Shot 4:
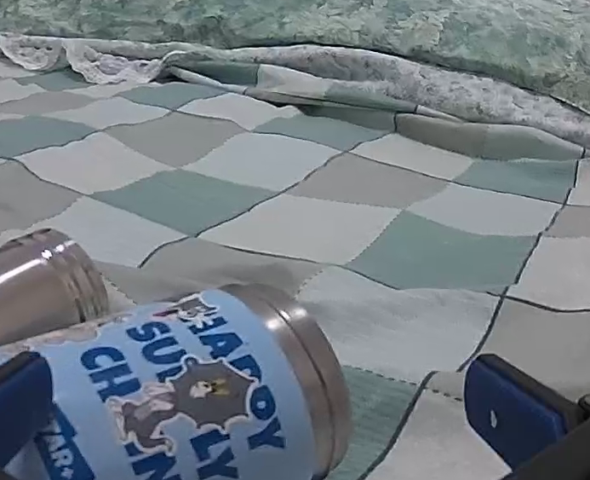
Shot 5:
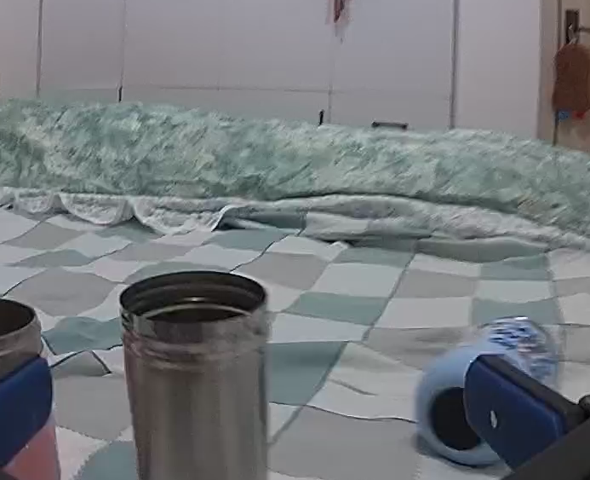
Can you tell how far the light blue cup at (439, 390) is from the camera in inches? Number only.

15.7

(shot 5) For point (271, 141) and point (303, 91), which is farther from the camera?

point (303, 91)

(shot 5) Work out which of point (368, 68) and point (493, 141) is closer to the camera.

point (493, 141)

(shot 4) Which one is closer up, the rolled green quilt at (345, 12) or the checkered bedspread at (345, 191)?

checkered bedspread

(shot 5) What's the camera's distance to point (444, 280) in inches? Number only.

31.6

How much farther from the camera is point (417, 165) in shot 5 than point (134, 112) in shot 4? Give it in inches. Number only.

15.9

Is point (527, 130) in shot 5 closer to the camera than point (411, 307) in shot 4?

no

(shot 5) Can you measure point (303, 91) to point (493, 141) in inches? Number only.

46.8

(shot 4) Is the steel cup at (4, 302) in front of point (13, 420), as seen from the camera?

no

